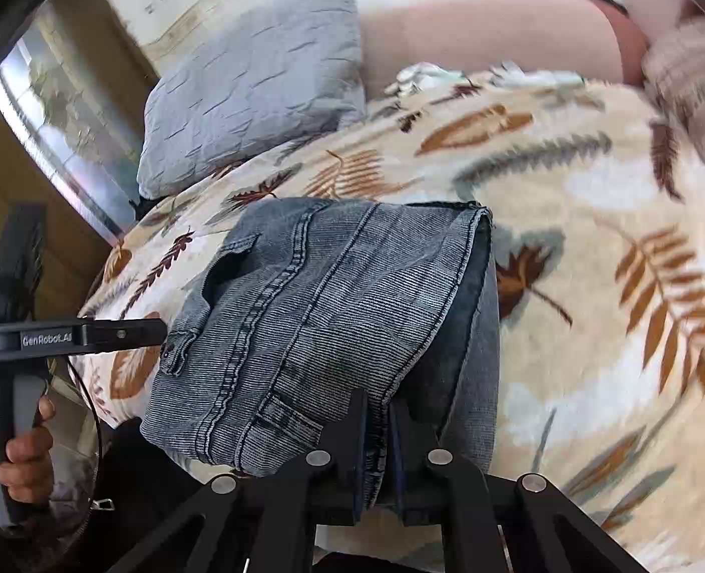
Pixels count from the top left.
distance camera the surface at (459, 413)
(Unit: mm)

120mm

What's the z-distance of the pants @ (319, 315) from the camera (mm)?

146mm

